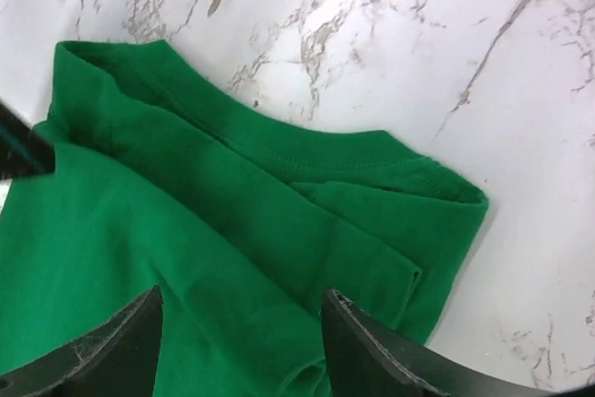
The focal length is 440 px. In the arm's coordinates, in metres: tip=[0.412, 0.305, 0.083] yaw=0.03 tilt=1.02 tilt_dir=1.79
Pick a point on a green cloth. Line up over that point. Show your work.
Green cloth: at (184, 191)
Going straight down, the gripper lands at: (254, 301)
Gap right in the image ≈ -0.042 m
Gap up in the image ≈ 0.051 m
Image right, in the arm's axes = (cos(yaw), sin(yaw)) = (cos(0.03), sin(0.03)) = (1.000, 0.030)
Image up, in the arm's axes = (-sin(yaw), cos(yaw)) = (-0.030, 1.000)
Move = gap right × image right + gap up × image up = -0.042 × (1.000, 0.030) + 0.051 × (-0.030, 1.000) = (-0.044, 0.050) m
New position = tip + move = (0.412, 0.305) + (-0.044, 0.050) = (0.368, 0.355) m
Length of the move = √((-0.044)² + 0.050²) = 0.067 m
Lined up to begin with (within 0.02 m)? 0.067 ≥ 0.02, so no
